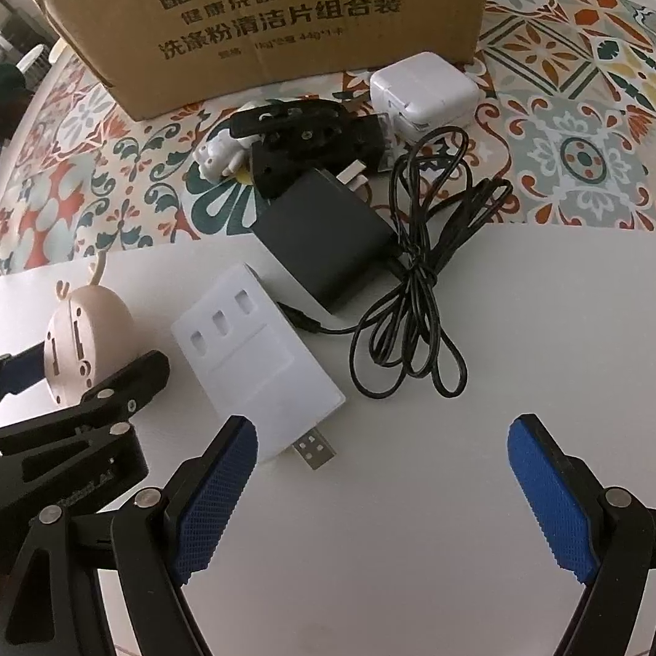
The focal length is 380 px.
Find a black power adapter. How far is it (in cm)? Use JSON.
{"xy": [328, 238], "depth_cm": 14.4}
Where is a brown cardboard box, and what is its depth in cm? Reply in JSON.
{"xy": [285, 0], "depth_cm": 13.3}
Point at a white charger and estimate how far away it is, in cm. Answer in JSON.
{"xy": [423, 93], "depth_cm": 15.7}
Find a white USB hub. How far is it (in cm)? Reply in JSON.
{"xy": [253, 355], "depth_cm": 14.7}
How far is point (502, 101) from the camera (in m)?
0.188
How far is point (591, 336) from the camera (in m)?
0.160
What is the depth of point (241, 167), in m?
0.183
